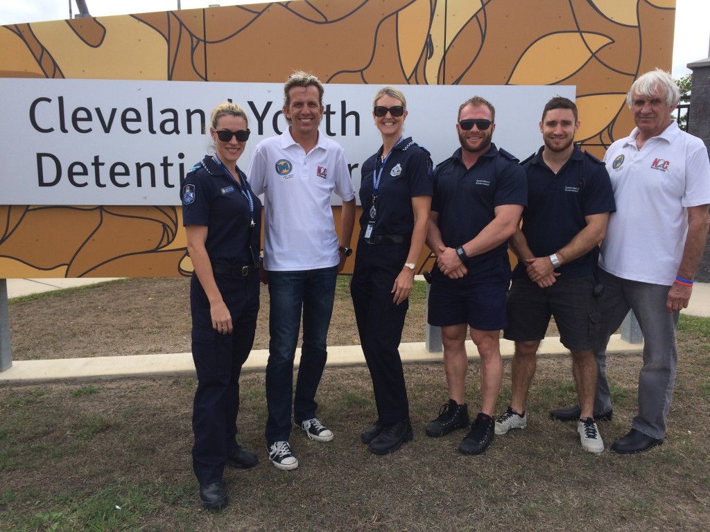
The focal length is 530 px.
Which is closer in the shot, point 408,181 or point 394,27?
point 408,181

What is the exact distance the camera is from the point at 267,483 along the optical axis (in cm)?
281

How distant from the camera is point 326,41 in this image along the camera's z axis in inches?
155

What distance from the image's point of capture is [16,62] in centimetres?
378

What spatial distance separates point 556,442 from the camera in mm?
3223

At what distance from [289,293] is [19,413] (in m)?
2.29

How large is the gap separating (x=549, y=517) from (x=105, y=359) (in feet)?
12.5

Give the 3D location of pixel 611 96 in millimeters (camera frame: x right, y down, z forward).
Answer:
(2011, -1331, 4145)

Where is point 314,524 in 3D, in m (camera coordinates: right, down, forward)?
(-0.19, 1.21, 2.48)

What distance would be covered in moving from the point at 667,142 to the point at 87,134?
3.76 metres

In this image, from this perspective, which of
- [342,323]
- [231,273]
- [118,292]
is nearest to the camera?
[231,273]

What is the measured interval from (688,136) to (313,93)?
2.04 metres

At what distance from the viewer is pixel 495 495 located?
8.79 feet

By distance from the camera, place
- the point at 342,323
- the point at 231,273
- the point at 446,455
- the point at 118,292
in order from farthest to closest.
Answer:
the point at 118,292 → the point at 342,323 → the point at 446,455 → the point at 231,273

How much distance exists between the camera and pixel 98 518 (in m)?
2.50

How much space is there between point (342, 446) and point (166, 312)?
13.5ft

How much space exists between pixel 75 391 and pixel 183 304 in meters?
2.95

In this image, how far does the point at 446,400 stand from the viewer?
3.89 m

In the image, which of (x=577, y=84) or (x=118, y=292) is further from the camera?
(x=118, y=292)

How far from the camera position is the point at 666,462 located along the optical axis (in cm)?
298

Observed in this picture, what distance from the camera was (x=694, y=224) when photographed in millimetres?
2814

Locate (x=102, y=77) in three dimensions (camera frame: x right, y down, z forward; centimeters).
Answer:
(-183, -136, 381)

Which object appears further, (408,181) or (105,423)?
(105,423)
